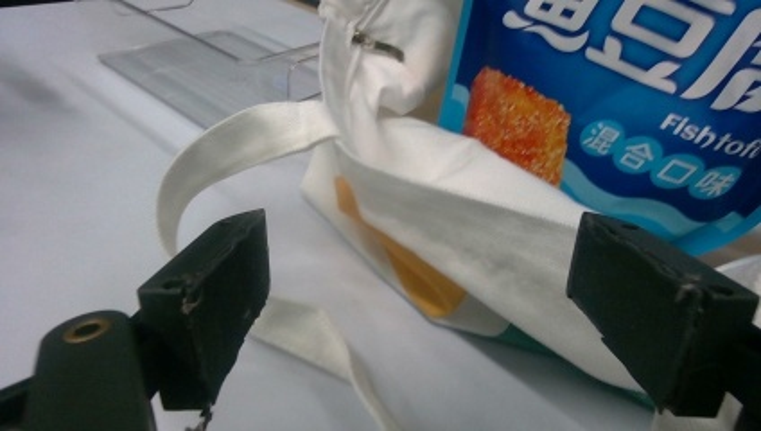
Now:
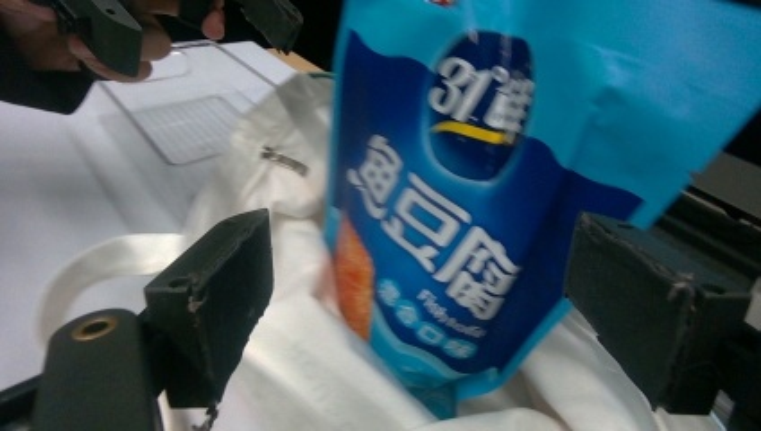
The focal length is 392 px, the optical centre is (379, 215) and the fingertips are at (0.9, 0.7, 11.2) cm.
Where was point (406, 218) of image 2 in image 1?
[628, 32]
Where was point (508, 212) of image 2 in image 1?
out of view
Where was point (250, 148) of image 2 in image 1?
[342, 29]
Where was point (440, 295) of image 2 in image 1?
[699, 113]
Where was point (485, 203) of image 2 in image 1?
out of view
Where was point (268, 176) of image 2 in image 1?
[363, 66]
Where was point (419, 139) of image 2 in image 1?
out of view
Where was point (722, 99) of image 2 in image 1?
out of view
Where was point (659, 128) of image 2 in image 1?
out of view
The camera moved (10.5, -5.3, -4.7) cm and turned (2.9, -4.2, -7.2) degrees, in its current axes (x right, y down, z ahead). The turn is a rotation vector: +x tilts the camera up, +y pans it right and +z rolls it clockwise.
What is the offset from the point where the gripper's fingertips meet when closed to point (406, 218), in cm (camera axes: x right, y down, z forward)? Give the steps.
Same point in image 1: (628, 32)
Lens distortion: small
Without the rotation = (628, 32) rotated by (-2.9, 4.2, 7.2) degrees = (685, 82)
Shift in x = 685 - 406 = 279 px
Pixels from centre = 685 - 379 = 306 px
Depth = (focal length · move right - pixels from centre · move ahead) / shift = (392 · 10.5 - 306 · (-4.7)) / 279 = (4116 - (-1438.2)) / 279 = 5554.2 / 279 = 19.9 cm
Right of the camera = (x - centre x) · depth / focal length = (406 - 379) · 19.9 / 392 = 1.4 cm
Down from the camera = (y - centre y) · depth / focal length = (218 - 215) · 19.9 / 392 = 0.2 cm
From the fingertips = (right, down, depth) - fingertips = (1.4, 0.2, 19.9) - (0.9, 0.7, 11.2) = (0.5, -0.5, 8.7) cm
Is that point where the fingertips would close? no
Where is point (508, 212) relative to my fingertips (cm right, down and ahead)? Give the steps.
Same point in image 1: out of view, so can't triangulate
Depth by eye ≈ 16.1 cm
Right of the camera = (x - centre x) · depth / focal length = (508 - 379) · 16.1 / 392 = 5.3 cm
Down from the camera = (y - centre y) · depth / focal length = (212 - 215) · 16.1 / 392 = -0.1 cm
From the fingertips = (right, down, depth) - fingertips = (5.3, -0.1, 16.1) - (0.9, 0.7, 11.2) = (4.4, -0.8, 4.9) cm
Is that point where the fingertips would close? no
